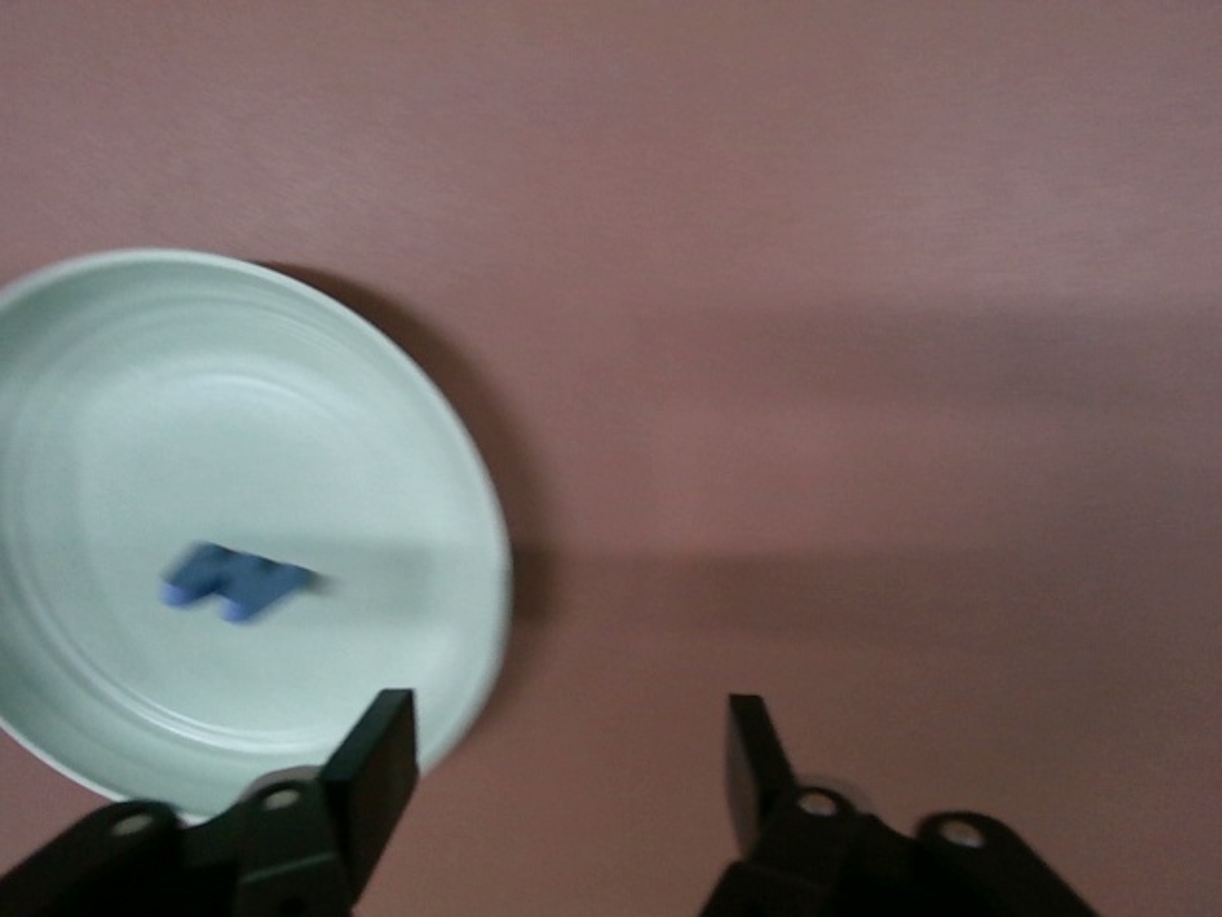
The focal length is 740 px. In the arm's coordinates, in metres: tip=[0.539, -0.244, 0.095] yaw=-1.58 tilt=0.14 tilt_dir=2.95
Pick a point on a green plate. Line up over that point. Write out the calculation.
Green plate: pixel (115, 383)
Going straight down, the gripper lands at: (595, 576)
Offset right in the image ≈ -0.160 m
Offset up in the image ≈ 0.073 m
Image right, in the arm's axes = (cos(yaw), sin(yaw)) = (cos(-1.58), sin(-1.58)) = (-0.009, -1.000)
Image up, in the arm's axes = (-sin(yaw), cos(yaw)) = (1.000, -0.009)
Move = offset right × image right + offset up × image up = -0.160 × (-0.009, -1.000) + 0.073 × (1.000, -0.009) = (0.074, 0.159) m
New position = tip + move = (0.539, -0.244) + (0.074, 0.159) = (0.613, -0.085) m
Distance to move = √(0.074² + 0.159²) = 0.175 m
Lined up already (within 0.02 m)? 0.175 ≥ 0.02, so no
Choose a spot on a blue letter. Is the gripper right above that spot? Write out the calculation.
Blue letter: pixel (233, 579)
Going straight down, the gripper lands at: (595, 576)
Offset right in the image ≈ -0.118 m
Offset up in the image ≈ 0.009 m
Image right, in the arm's axes = (cos(yaw), sin(yaw)) = (cos(-1.58), sin(-1.58)) = (-0.009, -1.000)
Image up, in the arm's axes = (-sin(yaw), cos(yaw)) = (1.000, -0.009)
Move = offset right × image right + offset up × image up = -0.118 × (-0.009, -1.000) + 0.009 × (1.000, -0.009) = (0.010, 0.118) m
New position = tip + move = (0.539, -0.244) + (0.010, 0.118) = (0.549, -0.126) m
Distance to move = √(0.010² + 0.118²) = 0.118 m
Lined up (within 0.02 m)? 0.118 ≥ 0.02, so no
